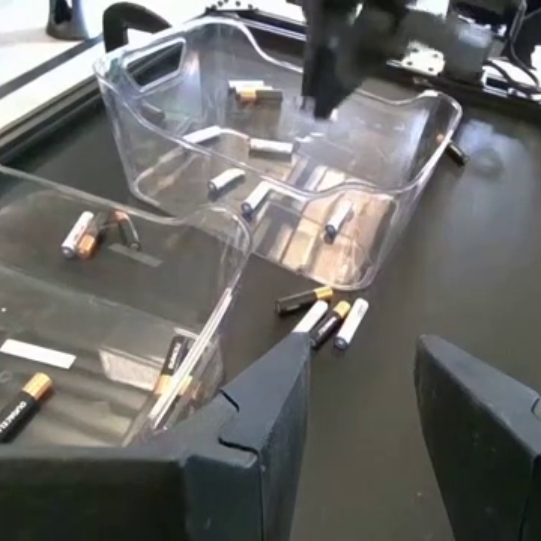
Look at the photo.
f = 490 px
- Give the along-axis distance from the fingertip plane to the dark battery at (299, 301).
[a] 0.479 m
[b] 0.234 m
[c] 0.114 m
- b
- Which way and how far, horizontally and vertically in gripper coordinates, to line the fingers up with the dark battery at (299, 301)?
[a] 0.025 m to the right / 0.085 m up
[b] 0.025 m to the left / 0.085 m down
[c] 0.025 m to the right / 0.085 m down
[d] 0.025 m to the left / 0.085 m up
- b
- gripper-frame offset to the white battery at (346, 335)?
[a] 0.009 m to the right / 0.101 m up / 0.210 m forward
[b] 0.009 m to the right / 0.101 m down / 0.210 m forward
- b
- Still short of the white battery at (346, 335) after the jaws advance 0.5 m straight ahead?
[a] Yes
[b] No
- b
